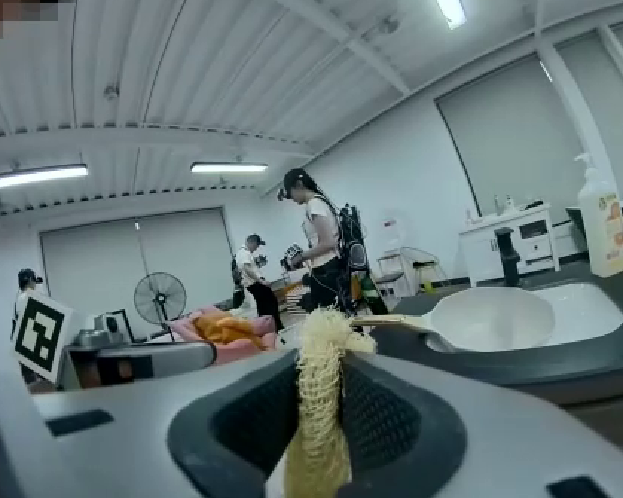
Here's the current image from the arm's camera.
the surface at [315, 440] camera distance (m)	0.09
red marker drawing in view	no
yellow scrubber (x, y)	[317, 422]
